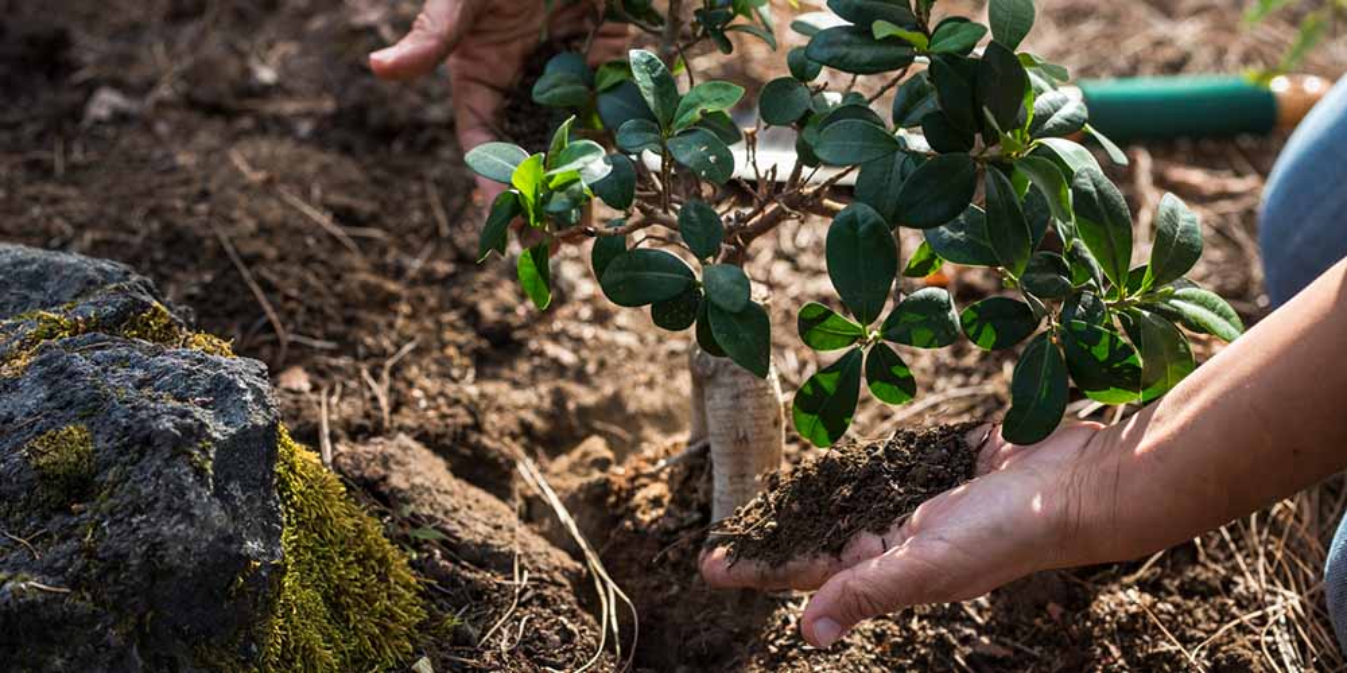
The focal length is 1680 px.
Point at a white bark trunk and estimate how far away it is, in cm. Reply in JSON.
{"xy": [736, 427], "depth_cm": 68.7}
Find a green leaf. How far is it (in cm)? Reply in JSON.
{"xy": [1103, 222], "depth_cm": 58.3}
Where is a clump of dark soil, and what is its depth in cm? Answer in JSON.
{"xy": [847, 496], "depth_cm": 64.0}
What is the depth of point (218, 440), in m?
0.564
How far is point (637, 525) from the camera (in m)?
0.731
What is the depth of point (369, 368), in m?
0.806
